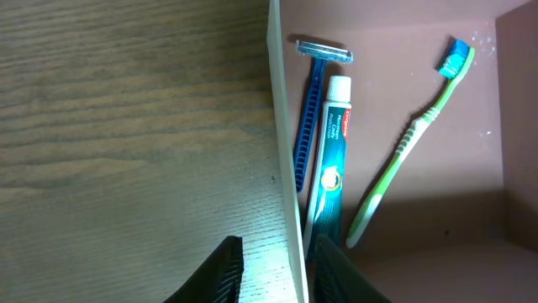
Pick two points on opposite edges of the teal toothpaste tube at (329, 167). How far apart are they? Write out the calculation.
Actual size ≈ 2.2 cm
Edges: (314, 166), (343, 168)
Size in pixels = √((343 − 314)² + (168 − 166)²) = 29 px
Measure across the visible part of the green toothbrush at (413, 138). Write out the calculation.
Actual size ≈ 18.5 cm
Edges: (353, 246), (467, 45)
Size in pixels = √((467 − 353)² + (246 − 45)²) = 231 px
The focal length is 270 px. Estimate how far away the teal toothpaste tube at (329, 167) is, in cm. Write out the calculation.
Depth = focal length × actual size / size in pixels = 270 × 2.2 / 29 = 20.5 cm
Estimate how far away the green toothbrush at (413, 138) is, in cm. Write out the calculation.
Depth = focal length × actual size / size in pixels = 270 × 18.5 / 231 = 21.6 cm
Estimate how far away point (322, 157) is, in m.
0.205
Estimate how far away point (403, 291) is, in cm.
19.1
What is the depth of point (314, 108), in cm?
21.1
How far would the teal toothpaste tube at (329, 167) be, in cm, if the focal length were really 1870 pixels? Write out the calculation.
Depth = focal length × actual size / size in pixels = 1870 × 2.2 / 29 = 141.9 cm
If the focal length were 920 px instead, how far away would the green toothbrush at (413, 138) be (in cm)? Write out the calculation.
Depth = focal length × actual size / size in pixels = 920 × 18.5 / 231 = 73.7 cm
